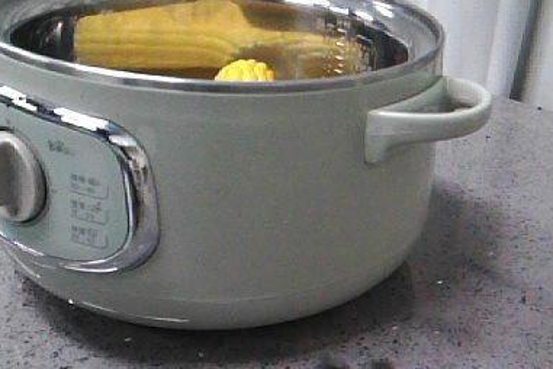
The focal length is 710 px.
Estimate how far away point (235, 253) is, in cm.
30.3
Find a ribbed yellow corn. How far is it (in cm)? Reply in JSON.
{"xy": [251, 67], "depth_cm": 45.4}
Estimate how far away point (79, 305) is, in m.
0.335
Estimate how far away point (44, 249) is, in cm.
31.7
